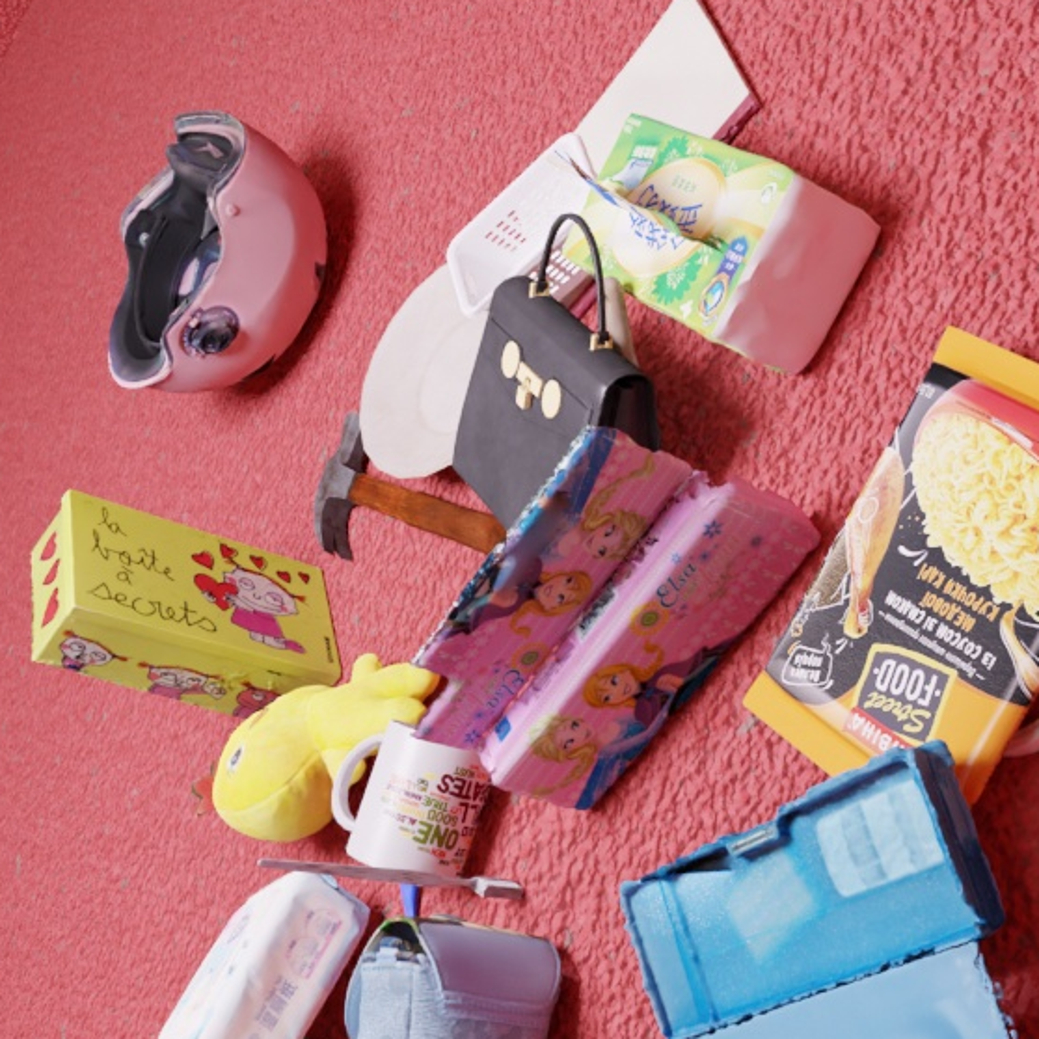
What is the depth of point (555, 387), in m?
1.00
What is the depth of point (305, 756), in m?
1.17
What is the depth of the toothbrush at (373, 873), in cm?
100.1
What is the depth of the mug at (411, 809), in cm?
110.7
